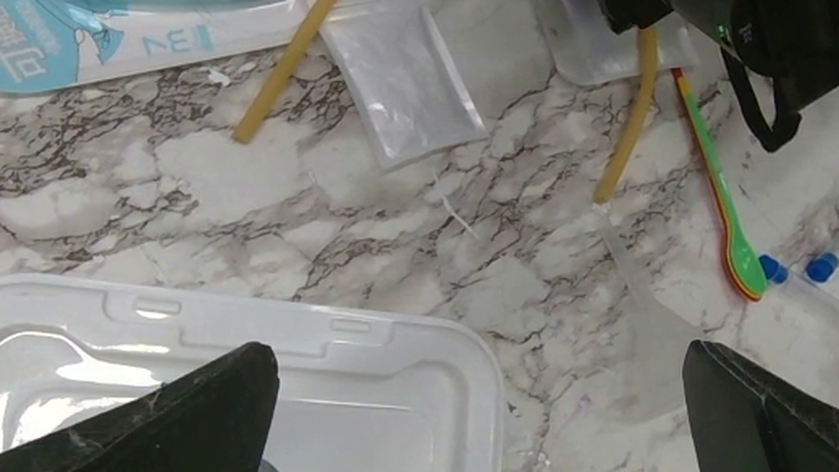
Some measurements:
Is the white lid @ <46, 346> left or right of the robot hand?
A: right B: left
B
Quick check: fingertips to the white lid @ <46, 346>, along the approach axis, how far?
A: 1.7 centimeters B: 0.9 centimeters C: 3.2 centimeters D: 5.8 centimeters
D
